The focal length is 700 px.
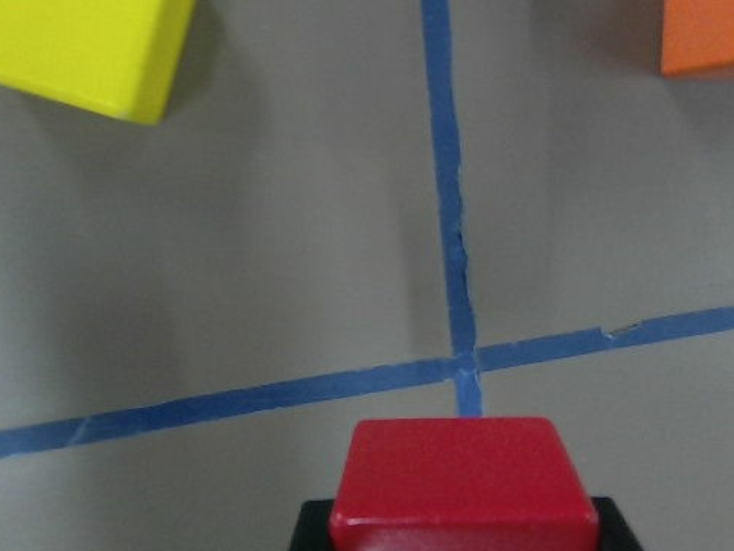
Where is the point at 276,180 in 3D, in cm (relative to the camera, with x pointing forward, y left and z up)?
(22.9, 2.9, 3.1)

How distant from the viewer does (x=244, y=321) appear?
0.24 meters

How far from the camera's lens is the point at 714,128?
0.24m

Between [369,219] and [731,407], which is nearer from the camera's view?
[369,219]

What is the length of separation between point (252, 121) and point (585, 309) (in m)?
0.13

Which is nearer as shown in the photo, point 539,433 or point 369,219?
point 539,433

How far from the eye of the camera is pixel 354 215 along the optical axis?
0.766 feet

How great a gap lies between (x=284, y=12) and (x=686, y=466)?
21.9 centimetres

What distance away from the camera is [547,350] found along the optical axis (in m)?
0.25

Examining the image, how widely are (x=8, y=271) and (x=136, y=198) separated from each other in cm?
4.6

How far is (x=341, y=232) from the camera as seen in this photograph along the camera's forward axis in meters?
0.23

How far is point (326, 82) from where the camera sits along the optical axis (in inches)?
8.86

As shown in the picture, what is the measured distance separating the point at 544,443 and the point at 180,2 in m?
0.15

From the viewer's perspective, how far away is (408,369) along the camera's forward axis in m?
0.24

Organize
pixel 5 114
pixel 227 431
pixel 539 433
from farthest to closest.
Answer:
pixel 227 431
pixel 5 114
pixel 539 433

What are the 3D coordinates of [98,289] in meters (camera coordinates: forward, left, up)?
(0.229, 0.086, -0.005)

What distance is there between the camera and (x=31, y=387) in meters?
0.23

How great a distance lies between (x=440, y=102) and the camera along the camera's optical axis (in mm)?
230

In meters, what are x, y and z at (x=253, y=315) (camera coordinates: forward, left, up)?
(0.236, 0.038, -0.013)

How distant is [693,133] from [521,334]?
0.302ft

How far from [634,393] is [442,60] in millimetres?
139

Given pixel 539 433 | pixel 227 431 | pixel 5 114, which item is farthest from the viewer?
pixel 227 431
